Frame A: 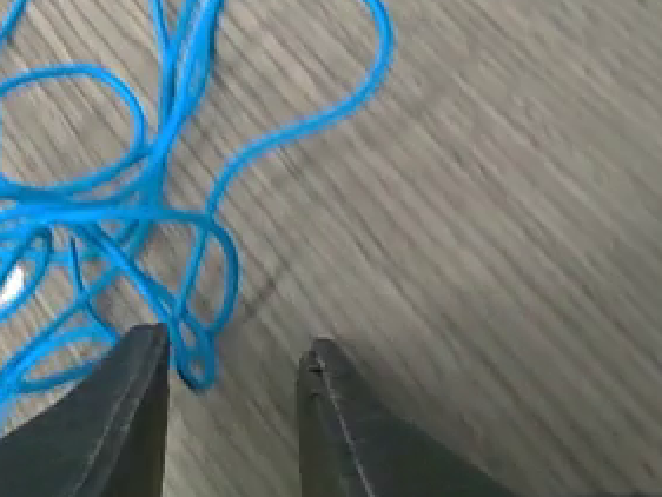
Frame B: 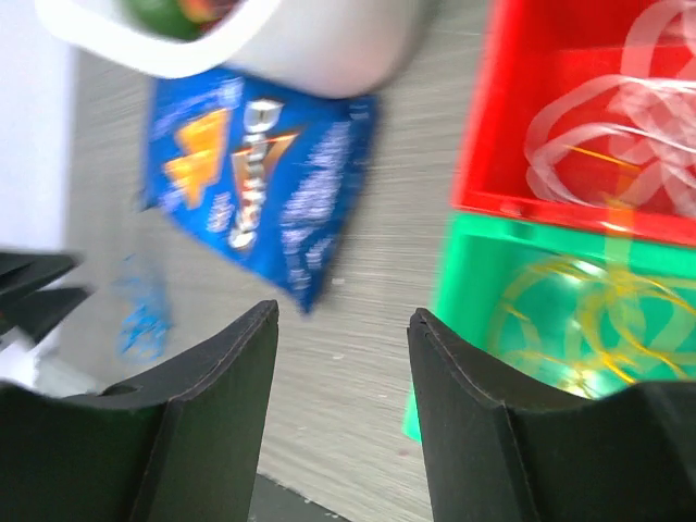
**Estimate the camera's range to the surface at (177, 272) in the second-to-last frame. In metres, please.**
0.167 metres from the camera.

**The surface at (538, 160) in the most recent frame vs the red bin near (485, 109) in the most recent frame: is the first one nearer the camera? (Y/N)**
N.

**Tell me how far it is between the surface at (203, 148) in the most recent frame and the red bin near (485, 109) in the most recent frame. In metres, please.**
About 0.316 metres.

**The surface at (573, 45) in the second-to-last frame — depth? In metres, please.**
Approximately 0.147 metres.

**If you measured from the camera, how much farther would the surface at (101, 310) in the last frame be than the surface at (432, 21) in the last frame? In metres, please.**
My estimate is 0.302 metres.

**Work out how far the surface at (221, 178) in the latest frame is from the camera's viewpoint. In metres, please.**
Close to 0.413 metres.

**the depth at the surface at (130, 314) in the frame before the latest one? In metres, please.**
Close to 0.170 metres.

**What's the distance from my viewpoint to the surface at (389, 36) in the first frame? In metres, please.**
Roughly 0.160 metres.

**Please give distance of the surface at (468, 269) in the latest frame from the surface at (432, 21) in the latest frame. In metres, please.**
Looks like 0.199 metres.

